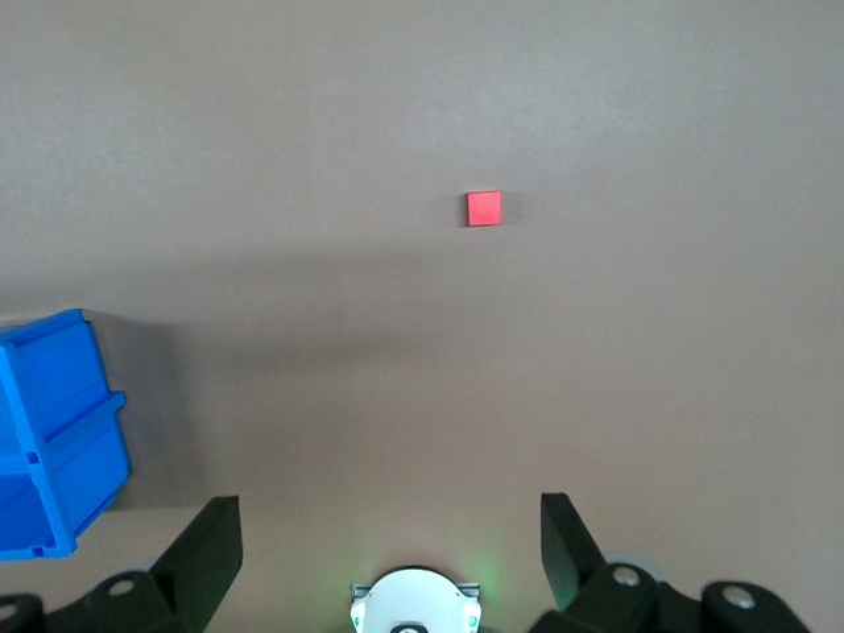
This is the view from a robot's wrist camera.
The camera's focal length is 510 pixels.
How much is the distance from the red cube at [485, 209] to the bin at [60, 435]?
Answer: Somewhere around 52.7 centimeters.
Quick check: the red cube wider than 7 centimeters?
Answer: no
